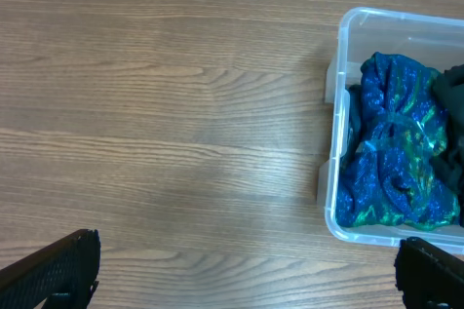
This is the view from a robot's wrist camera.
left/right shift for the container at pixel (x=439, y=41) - 25.0cm right
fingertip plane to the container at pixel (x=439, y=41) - 36.3cm
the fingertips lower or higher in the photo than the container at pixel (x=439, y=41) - lower
